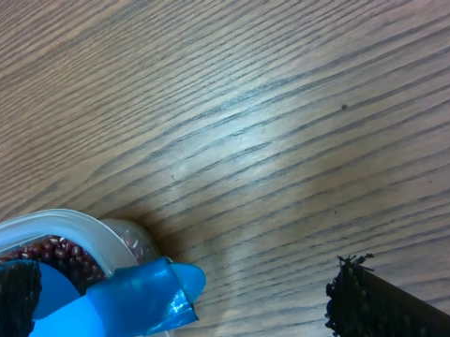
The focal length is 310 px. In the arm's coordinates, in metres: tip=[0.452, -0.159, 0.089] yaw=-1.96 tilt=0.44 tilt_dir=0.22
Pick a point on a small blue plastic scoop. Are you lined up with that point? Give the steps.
Small blue plastic scoop: pixel (137, 304)
Where the gripper would land: (230, 213)
Error right in the picture ≈ -0.023 m
Error up in the picture ≈ -0.018 m
Picture right, in the arm's axes = (cos(yaw), sin(yaw)) = (cos(-1.96), sin(-1.96)) = (-0.379, -0.925)
Picture up, in the arm's axes = (-sin(yaw), cos(yaw)) = (0.925, -0.379)
Move = error right × picture right + error up × picture up = -0.023 × (-0.379, -0.925) + (-0.018) × (0.925, -0.379) = (-0.008, 0.028) m
New position = tip + move = (0.452, -0.159) + (-0.008, 0.028) = (0.444, -0.131) m
Distance to move = √((-0.008)² + 0.028²) = 0.029 m
Lined up (within 0.02 m)? 0.029 ≥ 0.02, so no
